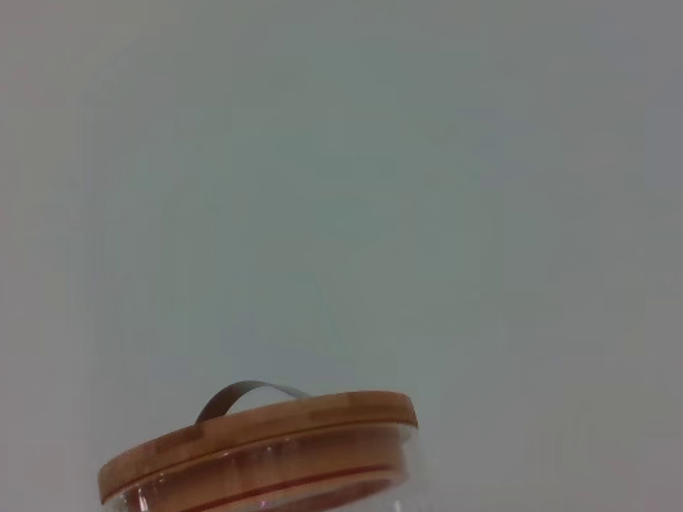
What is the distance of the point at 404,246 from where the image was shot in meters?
0.477

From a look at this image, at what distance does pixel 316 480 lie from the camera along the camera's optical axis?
0.323 meters

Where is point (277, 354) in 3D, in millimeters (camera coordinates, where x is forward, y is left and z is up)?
(484, 40, -61)

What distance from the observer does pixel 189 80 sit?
1.769 feet

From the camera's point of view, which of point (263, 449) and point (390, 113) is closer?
point (263, 449)

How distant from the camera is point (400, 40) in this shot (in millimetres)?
506

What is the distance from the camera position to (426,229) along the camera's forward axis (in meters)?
0.475

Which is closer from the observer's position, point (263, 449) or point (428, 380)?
point (263, 449)

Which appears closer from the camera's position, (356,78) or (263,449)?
(263,449)

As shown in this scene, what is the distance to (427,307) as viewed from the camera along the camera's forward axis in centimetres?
46.6

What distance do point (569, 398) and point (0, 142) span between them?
427mm

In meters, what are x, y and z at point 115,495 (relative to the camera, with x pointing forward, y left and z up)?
(0.329, 0.095, -0.101)

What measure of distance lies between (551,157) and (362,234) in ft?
0.396

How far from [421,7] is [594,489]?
30.8 centimetres

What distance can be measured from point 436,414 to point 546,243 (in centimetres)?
11.7

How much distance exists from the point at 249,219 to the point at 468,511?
222 millimetres

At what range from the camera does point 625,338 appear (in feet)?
1.426

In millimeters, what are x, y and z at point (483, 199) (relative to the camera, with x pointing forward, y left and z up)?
(470, -85, 34)

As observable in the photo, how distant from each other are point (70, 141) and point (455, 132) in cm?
27.2

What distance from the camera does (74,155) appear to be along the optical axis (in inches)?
21.66

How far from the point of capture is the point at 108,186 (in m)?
0.539
